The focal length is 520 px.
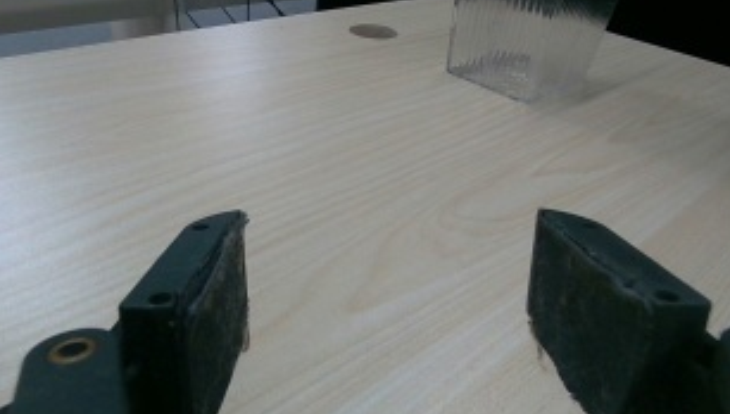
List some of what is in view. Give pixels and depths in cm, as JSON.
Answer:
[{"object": "cup", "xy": [536, 15], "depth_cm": 36.1}]

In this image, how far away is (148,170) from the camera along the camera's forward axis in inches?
10.56

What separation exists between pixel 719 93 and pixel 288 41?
38.8cm

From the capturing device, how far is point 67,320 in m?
0.182

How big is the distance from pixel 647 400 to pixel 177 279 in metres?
0.068

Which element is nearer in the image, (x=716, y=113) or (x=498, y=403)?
(x=498, y=403)

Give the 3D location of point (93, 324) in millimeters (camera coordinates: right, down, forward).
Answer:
(-97, 42, 181)

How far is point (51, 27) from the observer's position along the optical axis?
4.509ft

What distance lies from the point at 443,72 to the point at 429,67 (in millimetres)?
15

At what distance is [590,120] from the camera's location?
0.385m

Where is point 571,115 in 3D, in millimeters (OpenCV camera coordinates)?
(154, -68, 390)

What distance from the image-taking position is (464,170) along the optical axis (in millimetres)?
303

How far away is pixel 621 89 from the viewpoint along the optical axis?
1.482 feet

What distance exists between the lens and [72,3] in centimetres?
138.3

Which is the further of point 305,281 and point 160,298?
point 305,281

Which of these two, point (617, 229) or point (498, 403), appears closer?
point (498, 403)

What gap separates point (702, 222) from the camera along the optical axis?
0.287 metres

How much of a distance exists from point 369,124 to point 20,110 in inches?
8.47
